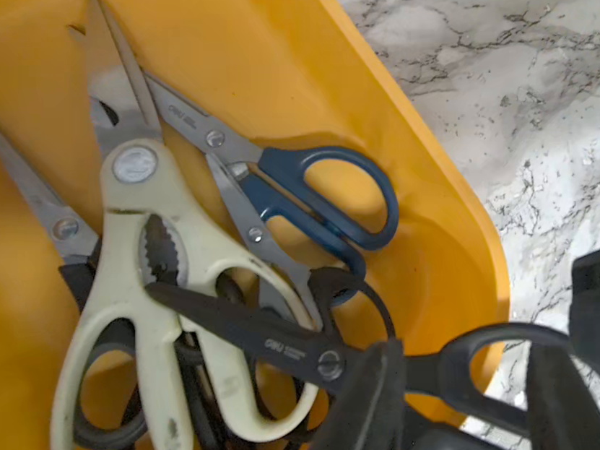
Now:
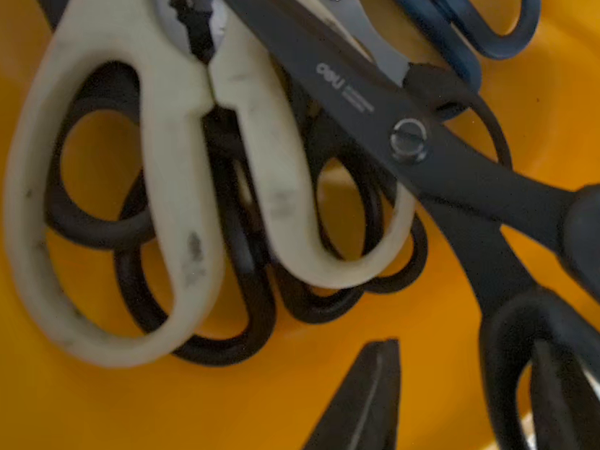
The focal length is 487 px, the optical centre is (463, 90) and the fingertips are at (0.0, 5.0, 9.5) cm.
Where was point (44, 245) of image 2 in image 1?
out of view
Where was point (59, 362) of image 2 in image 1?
out of view
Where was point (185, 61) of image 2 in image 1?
[163, 310]
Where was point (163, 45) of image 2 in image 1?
[150, 303]
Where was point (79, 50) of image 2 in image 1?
[97, 319]
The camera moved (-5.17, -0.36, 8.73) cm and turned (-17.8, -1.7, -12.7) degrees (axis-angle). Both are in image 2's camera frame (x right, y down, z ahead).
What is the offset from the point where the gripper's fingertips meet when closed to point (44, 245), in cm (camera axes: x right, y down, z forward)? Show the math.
Same point in image 1: out of view, so can't triangulate
Depth by eye ≈ 9.9 cm
Right of the camera ≈ -8.6 cm
Down from the camera ≈ 2.9 cm
From the fingertips = (right, down, depth) - fingertips = (-8.6, 2.9, 9.9) - (0.0, 5.0, 9.5) = (-8.6, -2.1, 0.4) cm
Between the fingers? no
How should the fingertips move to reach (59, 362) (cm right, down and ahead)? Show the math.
Same point in image 1: out of view, so can't triangulate
Depth by eye ≈ 9.6 cm
Right of the camera ≈ -8.0 cm
Down from the camera ≈ 5.0 cm
From the fingertips = (right, down, depth) - fingertips = (-8.0, 5.0, 9.6) - (0.0, 5.0, 9.5) = (-8.0, 0.0, 0.1) cm
Between the fingers? no
